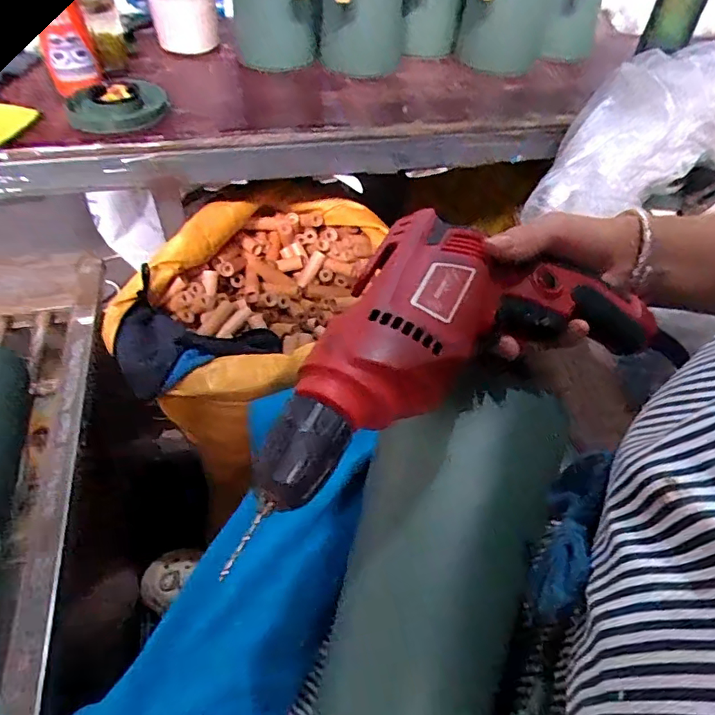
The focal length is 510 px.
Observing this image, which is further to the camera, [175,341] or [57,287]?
[57,287]

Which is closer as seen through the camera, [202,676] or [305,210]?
[202,676]

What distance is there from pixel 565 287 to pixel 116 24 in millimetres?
846

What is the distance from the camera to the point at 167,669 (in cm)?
32.0

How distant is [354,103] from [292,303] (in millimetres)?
305

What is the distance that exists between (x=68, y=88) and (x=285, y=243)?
0.393 meters

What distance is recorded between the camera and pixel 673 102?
57.8cm

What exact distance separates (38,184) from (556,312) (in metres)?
0.695

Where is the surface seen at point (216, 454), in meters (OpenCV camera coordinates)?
(-0.191, 0.132, 0.693)

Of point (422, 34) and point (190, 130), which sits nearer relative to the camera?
point (190, 130)

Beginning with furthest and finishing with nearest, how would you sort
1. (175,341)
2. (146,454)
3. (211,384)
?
(146,454) → (175,341) → (211,384)

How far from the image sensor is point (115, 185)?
712 millimetres

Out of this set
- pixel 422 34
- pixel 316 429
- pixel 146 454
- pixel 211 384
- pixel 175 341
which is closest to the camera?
pixel 316 429

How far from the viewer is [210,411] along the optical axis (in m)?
0.639

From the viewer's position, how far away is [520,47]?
81.1 cm

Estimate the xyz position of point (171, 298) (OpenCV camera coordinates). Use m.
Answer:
(-0.269, -0.085, 0.737)

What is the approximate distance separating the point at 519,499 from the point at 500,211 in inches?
25.14

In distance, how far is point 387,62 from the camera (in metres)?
1.090

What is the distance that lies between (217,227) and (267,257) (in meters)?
0.113

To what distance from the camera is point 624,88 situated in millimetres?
654

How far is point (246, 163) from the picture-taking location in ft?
2.321

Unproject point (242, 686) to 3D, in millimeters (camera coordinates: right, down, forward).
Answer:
(-74, 211, 327)

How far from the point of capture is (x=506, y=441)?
33.2 cm
